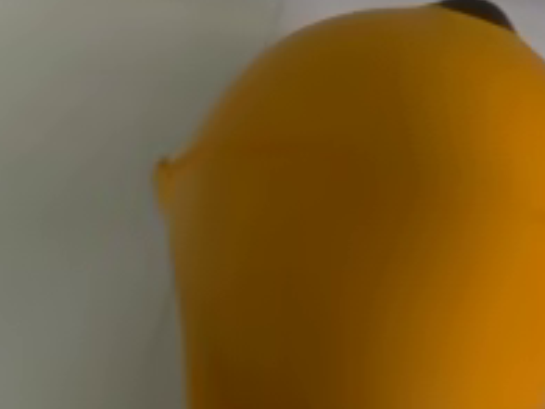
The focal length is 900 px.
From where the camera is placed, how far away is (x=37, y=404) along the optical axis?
20.5cm

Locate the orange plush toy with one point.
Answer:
(410,274)

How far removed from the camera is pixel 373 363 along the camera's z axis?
0.077 metres

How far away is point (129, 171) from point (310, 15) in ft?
0.209

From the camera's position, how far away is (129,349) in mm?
208

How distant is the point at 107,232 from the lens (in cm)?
22.1

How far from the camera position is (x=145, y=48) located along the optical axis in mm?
242

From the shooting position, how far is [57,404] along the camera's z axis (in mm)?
205

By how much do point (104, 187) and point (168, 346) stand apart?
0.045m

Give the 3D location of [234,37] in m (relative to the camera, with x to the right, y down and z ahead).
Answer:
(-0.010, -0.045, 0.240)

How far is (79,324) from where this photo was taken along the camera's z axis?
0.695 feet

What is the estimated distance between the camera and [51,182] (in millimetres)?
228

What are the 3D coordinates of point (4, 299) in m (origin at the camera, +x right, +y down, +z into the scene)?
(-0.062, 0.022, 0.217)
